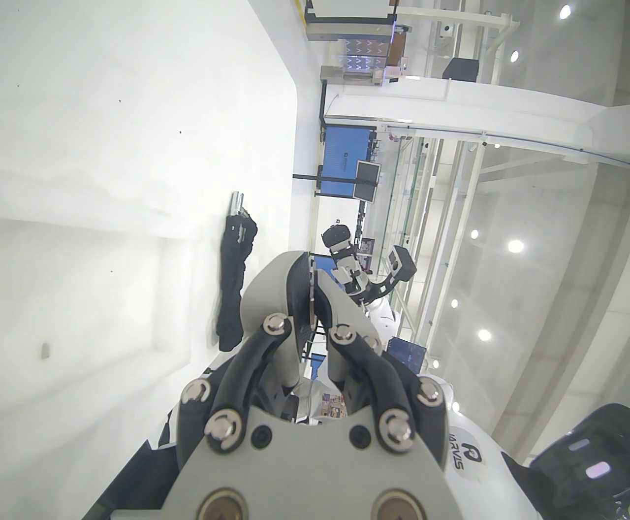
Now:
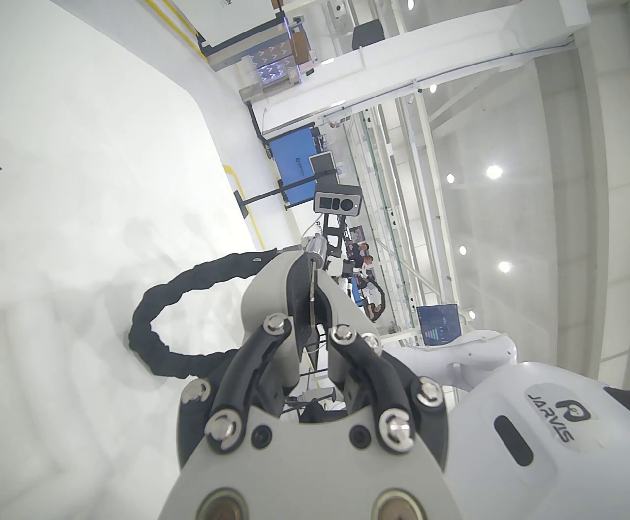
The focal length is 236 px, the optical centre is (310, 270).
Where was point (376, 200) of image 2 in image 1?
[399, 223]
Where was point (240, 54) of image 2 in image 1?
[338, 36]
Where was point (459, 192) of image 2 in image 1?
[476, 250]
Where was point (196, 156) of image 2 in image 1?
[279, 143]
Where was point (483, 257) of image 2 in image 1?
[469, 318]
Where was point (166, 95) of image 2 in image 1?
[279, 85]
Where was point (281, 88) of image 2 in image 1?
[360, 82]
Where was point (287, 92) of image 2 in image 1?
[364, 89]
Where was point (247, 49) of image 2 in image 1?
[347, 34]
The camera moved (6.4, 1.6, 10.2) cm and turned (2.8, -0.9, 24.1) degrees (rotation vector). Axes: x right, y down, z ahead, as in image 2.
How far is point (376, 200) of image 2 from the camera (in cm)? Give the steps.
In image 1: (399, 223)
Lens distortion: small
With the camera's turn undone = (399, 223) rotated by (-2.8, 0.9, -24.1) degrees = (378, 202)
Parallax in x = 378 - 376 = 2 px, too small to triangulate
Depth ≈ 565.8 cm
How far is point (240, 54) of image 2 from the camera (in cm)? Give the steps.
In image 1: (338, 36)
Lens distortion: too large to triangulate
Depth ≈ 264.2 cm
